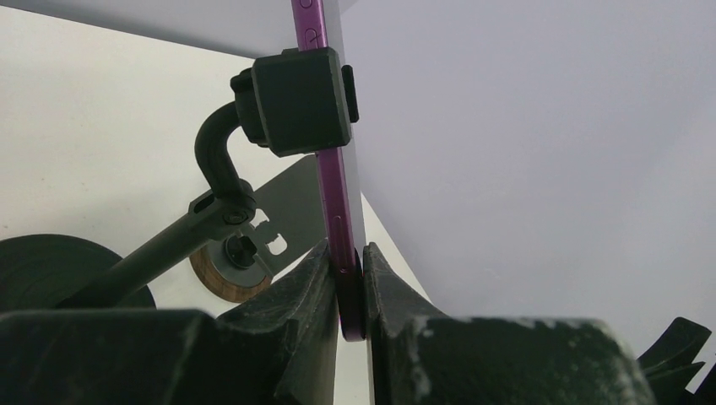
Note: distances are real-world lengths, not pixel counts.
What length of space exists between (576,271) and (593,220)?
95mm

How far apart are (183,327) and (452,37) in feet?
2.21

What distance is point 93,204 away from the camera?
268mm

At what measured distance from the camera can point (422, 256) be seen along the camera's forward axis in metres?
0.72

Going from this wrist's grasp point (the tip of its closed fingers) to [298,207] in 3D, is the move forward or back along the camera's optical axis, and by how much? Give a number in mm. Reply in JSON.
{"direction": "forward", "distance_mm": 162}

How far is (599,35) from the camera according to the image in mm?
555

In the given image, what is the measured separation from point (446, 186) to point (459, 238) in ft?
0.34

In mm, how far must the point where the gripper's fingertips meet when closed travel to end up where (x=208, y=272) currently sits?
211

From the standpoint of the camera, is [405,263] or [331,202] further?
[405,263]

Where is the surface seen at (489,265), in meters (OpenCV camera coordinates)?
(0.237, 0.110, 0.686)

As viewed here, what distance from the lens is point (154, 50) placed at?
1.332ft

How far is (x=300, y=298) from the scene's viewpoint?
85 mm

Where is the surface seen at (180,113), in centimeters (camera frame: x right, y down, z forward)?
(-19.7, -10.0, 39.1)

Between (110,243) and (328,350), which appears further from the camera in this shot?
(110,243)

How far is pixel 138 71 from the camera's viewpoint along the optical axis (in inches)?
14.62

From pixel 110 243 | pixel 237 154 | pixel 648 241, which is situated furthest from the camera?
pixel 648 241

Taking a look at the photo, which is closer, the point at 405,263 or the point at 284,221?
the point at 284,221

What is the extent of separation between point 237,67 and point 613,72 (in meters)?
0.57

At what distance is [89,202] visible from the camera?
266mm

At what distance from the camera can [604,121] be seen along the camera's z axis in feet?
1.90

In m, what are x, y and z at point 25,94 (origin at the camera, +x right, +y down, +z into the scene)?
(-0.249, -0.083, 0.268)

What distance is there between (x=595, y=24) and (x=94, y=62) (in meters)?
0.66

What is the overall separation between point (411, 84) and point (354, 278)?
1.952 feet

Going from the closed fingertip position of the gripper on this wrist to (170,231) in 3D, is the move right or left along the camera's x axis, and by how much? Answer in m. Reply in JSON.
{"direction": "left", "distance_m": 0.080}

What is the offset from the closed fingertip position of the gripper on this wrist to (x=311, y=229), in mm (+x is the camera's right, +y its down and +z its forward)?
(-40, 3, 164)

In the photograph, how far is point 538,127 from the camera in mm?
609

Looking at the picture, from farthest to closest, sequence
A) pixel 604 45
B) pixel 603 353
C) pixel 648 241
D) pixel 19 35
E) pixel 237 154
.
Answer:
pixel 648 241 > pixel 604 45 > pixel 237 154 > pixel 19 35 > pixel 603 353
